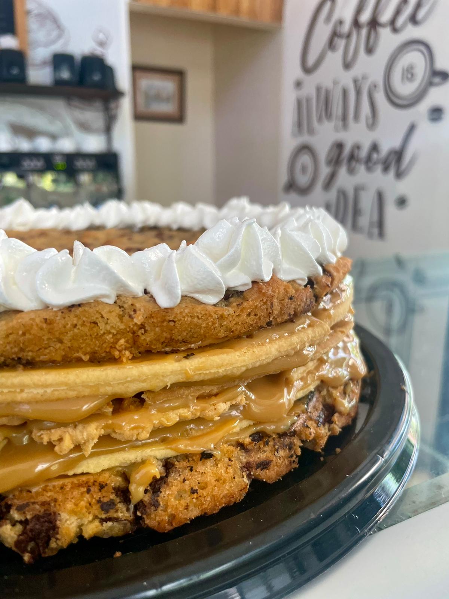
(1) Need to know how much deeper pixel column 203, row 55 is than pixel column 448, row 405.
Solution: around 2.2 m
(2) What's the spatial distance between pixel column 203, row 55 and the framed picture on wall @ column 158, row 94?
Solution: around 0.4 m
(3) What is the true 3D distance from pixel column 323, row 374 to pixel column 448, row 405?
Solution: around 0.3 m
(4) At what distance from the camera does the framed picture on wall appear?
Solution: around 3.4 m
